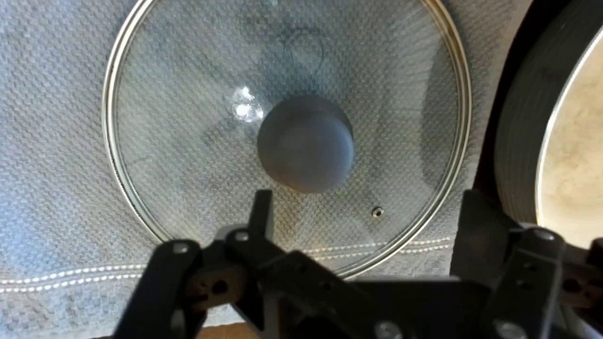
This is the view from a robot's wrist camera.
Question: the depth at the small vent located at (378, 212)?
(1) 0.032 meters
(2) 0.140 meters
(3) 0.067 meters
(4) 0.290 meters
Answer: (4)

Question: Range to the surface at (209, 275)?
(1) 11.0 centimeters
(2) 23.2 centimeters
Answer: (1)

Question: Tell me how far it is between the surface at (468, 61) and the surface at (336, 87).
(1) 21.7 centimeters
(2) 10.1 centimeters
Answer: (2)

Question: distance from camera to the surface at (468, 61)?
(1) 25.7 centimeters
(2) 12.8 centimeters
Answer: (1)

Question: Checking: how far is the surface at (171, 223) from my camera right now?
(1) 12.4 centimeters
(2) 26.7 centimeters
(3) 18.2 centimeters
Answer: (2)

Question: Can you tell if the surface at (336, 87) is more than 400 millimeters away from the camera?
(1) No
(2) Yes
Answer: (1)

